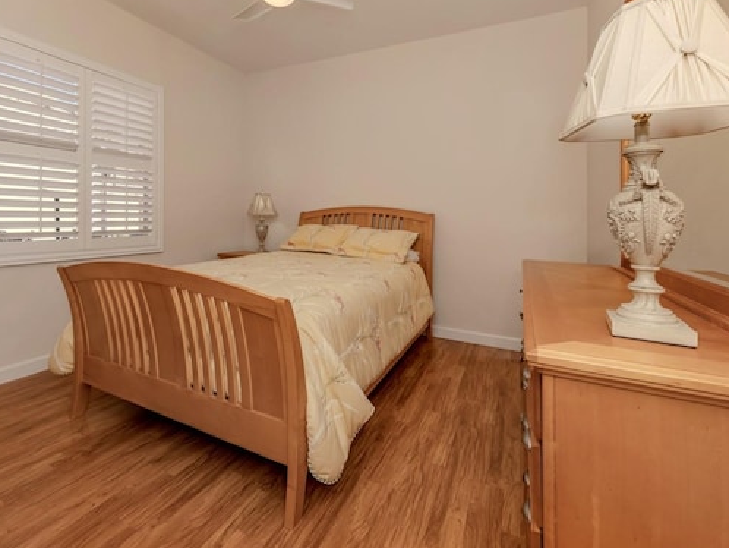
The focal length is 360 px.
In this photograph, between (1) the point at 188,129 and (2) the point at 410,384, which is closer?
(2) the point at 410,384

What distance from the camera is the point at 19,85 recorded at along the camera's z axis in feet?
6.89

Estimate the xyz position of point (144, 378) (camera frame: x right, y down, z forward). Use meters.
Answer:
(-0.96, 0.45, 1.58)

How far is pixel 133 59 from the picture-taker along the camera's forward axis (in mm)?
2719

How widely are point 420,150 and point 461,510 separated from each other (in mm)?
2611

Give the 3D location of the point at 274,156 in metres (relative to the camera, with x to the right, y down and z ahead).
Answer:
(-0.99, -1.30, 3.77)

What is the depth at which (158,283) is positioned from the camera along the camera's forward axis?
135cm

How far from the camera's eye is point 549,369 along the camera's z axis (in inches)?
25.8

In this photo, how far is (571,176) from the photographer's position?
105 inches

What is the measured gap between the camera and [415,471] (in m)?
1.58

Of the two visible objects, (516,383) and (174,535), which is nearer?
(174,535)

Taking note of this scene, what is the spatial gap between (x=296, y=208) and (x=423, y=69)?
182cm

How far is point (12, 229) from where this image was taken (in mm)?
2176

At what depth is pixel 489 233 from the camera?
2.96 m

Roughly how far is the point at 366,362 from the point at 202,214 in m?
2.61

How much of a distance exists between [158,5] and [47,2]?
0.69m

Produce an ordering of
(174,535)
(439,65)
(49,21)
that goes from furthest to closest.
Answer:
(439,65), (49,21), (174,535)

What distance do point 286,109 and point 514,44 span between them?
2.25 metres

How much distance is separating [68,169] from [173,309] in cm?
189

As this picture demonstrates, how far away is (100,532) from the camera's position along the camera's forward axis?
125 centimetres

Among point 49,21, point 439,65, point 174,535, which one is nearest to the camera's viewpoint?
point 174,535

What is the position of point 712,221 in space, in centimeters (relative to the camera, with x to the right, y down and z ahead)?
(88, -14, 90)
